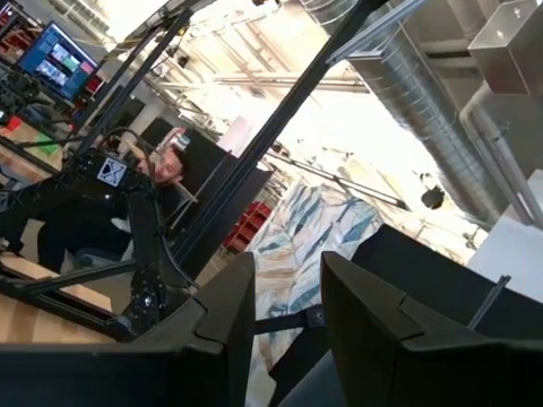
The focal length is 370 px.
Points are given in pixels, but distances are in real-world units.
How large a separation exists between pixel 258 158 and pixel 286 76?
3.769m

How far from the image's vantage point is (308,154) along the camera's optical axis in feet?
15.398

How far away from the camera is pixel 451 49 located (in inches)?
99.12

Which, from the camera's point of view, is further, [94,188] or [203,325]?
[94,188]

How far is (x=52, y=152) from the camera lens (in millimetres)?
1885

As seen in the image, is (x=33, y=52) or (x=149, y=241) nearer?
(x=149, y=241)

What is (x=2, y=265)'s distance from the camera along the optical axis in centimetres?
71.1

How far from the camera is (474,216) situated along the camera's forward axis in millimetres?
3412

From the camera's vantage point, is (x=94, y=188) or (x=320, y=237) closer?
(x=94, y=188)

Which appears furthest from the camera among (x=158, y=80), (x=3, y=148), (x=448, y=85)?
(x=158, y=80)

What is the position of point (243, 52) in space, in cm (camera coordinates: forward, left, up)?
(440.8, 33.7, 181.9)

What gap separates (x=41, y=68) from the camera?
258.9 cm

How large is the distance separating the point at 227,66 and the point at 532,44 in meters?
3.787

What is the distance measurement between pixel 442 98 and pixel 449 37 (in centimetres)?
46.8

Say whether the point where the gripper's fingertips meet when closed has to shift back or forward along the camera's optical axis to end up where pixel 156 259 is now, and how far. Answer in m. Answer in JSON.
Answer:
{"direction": "forward", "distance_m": 0.384}

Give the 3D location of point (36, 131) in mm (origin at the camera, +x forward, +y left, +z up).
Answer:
(2090, 1382, 423)

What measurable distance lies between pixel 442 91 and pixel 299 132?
2.129 meters

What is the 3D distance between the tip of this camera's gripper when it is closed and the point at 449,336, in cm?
5.4

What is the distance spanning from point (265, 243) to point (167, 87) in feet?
10.561

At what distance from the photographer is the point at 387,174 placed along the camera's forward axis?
4321mm

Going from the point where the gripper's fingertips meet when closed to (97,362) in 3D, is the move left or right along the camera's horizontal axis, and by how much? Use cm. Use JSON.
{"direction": "left", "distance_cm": 2.2}

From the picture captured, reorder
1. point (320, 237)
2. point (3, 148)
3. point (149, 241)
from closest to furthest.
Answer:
point (149, 241)
point (3, 148)
point (320, 237)

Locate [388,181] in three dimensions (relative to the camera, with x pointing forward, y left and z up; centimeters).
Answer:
(426.6, -134.1, 25.3)

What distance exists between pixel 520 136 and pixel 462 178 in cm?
50.9

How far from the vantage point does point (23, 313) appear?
672mm

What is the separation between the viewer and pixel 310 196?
2.734 meters

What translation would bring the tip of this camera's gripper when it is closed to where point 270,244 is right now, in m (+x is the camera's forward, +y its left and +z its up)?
(2.625, 0.012, -0.287)
